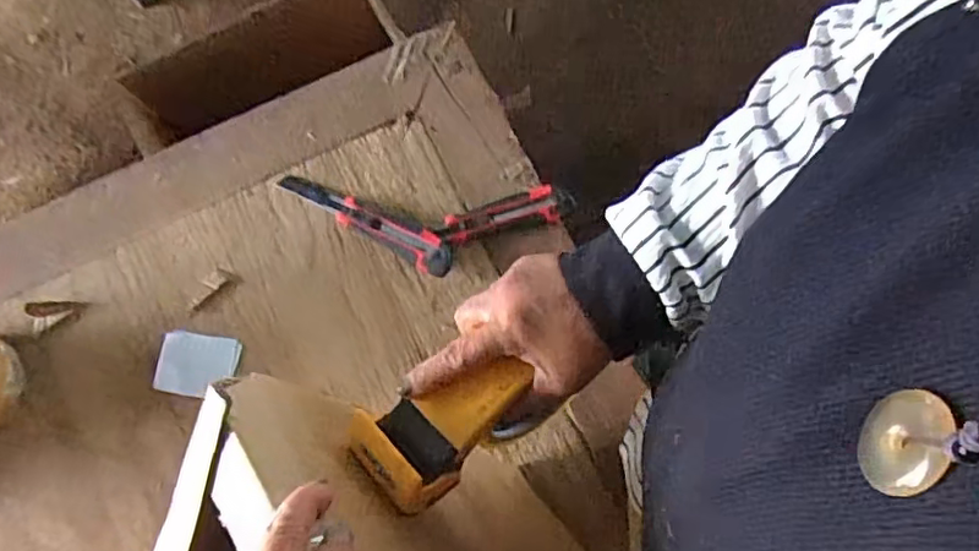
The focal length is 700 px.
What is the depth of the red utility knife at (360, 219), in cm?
76.1
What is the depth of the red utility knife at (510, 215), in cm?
76.5
